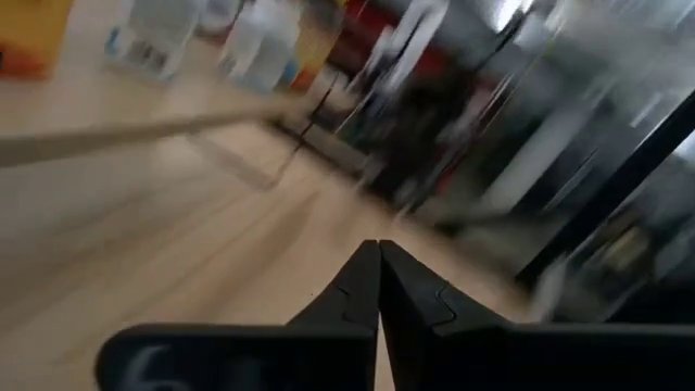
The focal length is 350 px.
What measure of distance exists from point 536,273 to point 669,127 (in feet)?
1.148

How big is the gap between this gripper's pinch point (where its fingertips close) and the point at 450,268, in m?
0.648

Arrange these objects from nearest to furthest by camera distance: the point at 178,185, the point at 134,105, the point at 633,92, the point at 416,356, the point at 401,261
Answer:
the point at 416,356 → the point at 401,261 → the point at 134,105 → the point at 178,185 → the point at 633,92

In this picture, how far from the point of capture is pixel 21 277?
8.87 inches

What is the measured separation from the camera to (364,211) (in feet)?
2.298

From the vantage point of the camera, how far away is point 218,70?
317 mm

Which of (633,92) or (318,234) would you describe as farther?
(633,92)

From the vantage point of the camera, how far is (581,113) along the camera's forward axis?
2.856 metres

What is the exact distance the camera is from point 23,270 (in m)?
0.229

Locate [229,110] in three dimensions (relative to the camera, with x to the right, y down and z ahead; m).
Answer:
(-0.086, -0.064, 0.251)

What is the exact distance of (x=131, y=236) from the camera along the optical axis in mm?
306

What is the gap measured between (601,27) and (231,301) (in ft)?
11.777

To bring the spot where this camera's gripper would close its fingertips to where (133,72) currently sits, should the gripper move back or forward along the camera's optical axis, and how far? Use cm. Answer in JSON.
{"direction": "forward", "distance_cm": 9.5}

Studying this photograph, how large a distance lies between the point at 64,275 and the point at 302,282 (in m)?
0.215

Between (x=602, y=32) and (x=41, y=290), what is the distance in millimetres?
3698

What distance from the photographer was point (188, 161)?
0.462 m

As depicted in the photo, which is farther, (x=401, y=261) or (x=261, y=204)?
(x=261, y=204)

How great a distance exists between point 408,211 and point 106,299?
1.977ft

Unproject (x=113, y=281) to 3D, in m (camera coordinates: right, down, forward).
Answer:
(-0.176, 0.062, 0.260)

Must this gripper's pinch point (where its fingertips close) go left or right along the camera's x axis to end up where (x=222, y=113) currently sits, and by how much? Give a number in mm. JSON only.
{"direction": "left", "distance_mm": 97}

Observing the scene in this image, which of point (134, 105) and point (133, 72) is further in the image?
point (133, 72)

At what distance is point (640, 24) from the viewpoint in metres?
2.779

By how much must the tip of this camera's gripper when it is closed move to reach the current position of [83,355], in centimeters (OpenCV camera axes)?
(-17.1, 7.6, 10.0)

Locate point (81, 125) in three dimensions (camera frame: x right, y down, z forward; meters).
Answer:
(-0.108, -0.030, 0.140)

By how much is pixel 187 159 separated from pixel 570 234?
706mm

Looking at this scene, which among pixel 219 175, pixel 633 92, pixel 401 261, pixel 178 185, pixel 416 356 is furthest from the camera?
pixel 633 92

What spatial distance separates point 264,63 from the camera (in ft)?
1.005
